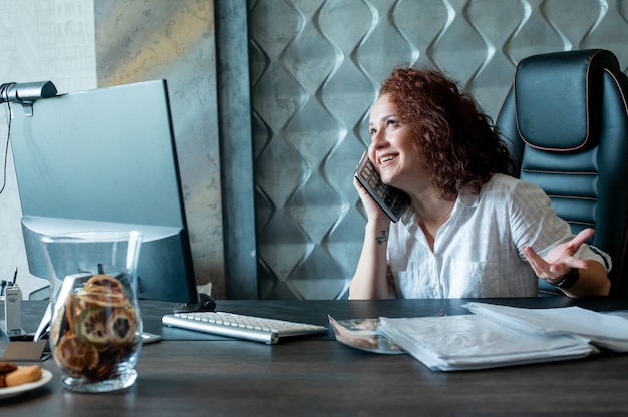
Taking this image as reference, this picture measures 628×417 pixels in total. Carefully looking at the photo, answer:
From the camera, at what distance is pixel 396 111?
201cm

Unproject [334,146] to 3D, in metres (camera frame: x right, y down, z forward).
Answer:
(0.07, -0.22, 2.73)

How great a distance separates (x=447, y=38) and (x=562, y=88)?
0.66 m

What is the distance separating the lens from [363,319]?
1.38 meters

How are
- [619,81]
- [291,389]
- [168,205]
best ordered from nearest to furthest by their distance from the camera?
1. [291,389]
2. [168,205]
3. [619,81]

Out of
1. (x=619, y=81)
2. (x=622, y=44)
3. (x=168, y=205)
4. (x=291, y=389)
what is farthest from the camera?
(x=622, y=44)

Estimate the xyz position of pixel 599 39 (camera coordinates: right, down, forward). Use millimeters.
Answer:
(965, -571, 2617)

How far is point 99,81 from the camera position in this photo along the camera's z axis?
272cm

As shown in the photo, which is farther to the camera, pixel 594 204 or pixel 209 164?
pixel 209 164

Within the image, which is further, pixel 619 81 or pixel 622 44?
pixel 622 44

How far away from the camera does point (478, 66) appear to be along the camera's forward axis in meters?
2.67

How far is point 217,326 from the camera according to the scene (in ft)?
4.34

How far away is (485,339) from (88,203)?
0.68m

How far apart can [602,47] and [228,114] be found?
1.29 meters

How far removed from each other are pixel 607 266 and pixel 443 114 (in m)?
0.56

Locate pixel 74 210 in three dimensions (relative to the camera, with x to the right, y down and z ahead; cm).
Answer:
(-41, 0, 133)

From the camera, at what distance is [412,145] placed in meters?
1.99

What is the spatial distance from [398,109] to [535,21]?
35.3 inches

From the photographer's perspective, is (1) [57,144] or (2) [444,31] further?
(2) [444,31]

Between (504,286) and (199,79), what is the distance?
4.36 feet

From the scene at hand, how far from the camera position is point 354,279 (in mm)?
2023

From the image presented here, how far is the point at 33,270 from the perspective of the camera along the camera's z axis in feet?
4.92

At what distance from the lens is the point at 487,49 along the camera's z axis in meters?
2.66
